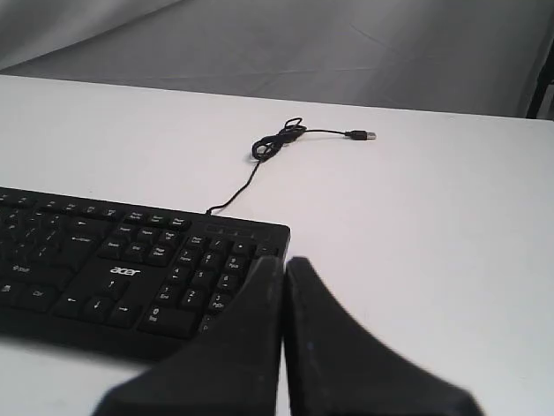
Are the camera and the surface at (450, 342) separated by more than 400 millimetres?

No

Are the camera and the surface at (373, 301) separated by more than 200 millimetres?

Yes

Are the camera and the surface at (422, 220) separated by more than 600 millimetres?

No

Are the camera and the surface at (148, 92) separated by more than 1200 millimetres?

No

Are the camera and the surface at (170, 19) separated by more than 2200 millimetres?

No

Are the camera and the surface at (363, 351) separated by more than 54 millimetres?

Yes

